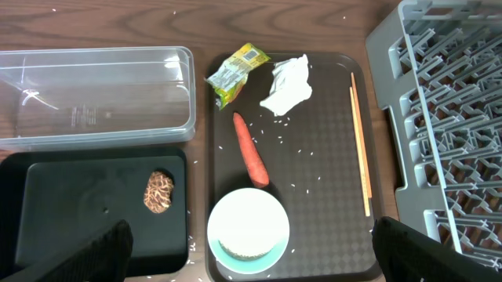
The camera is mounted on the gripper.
the wooden chopstick distance from fingertips: 16.7 in
remaining fingertip advance to the white bowl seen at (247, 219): 9.2 in
the small orange carrot depth (from camera): 16.7 in
the yellow-green snack wrapper distance from fingertips: 14.5 in
the white bowl side-to-side offset from the fingertips: left 0.3 in
the dark-brown serving tray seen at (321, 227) depth estimate: 16.7 in
lateral correction for the dark-brown serving tray: right 4.6 in
